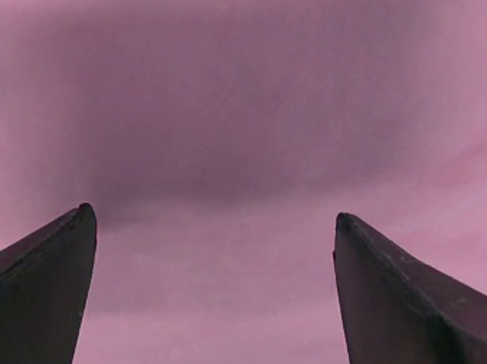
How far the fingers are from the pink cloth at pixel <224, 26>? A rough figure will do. That's about 5 centimetres.
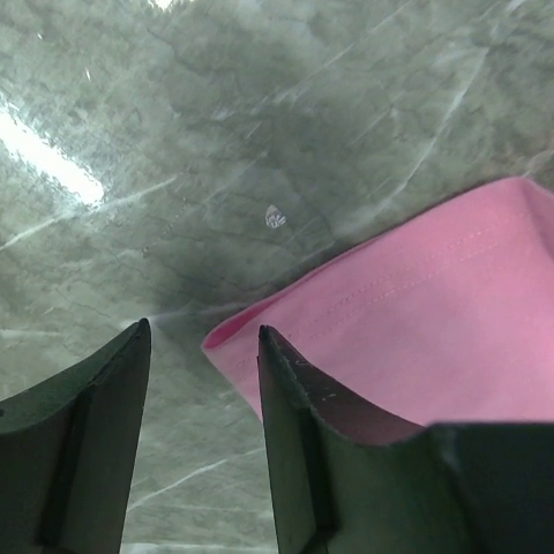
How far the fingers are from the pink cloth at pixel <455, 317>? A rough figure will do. That's about 9 centimetres.
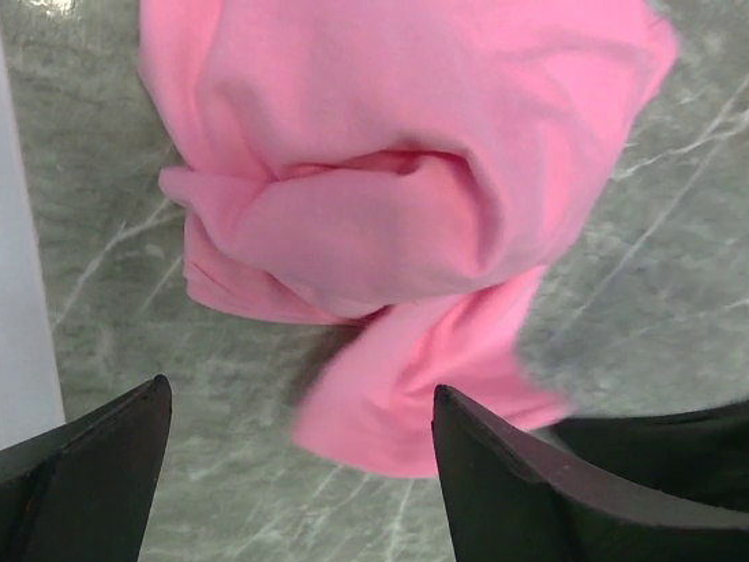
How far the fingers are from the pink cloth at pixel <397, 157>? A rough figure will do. That's about 9 centimetres.
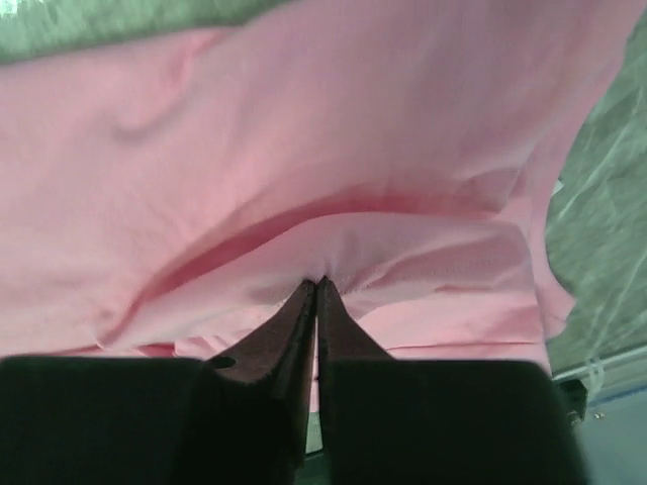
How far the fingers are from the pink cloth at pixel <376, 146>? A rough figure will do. That's about 6 centimetres.
